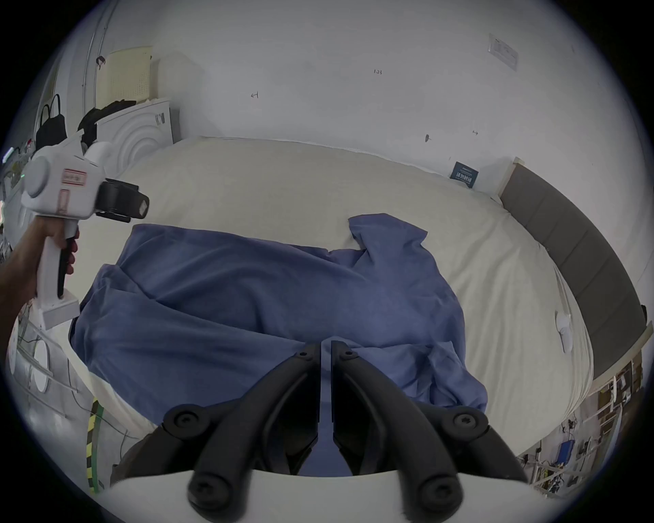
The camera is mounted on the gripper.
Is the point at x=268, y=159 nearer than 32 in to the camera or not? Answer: Yes
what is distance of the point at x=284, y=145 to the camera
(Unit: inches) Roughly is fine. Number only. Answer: 30
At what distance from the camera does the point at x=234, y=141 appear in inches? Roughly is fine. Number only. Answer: 31
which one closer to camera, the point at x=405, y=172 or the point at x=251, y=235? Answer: point at x=251, y=235
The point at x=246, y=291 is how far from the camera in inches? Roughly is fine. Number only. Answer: 9
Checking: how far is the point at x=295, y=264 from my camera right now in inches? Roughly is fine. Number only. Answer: 11
